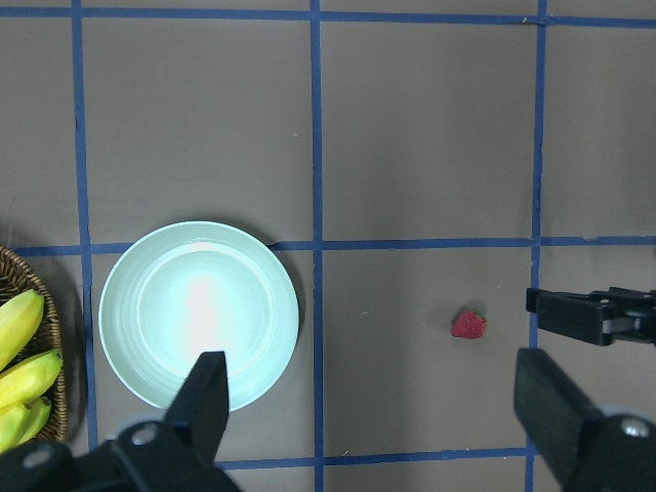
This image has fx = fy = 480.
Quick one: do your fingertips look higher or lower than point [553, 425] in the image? higher
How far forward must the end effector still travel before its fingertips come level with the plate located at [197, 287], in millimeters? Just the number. 326
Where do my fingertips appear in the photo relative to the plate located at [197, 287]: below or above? below
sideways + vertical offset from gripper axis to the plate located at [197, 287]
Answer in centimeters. 16 left / 8 down
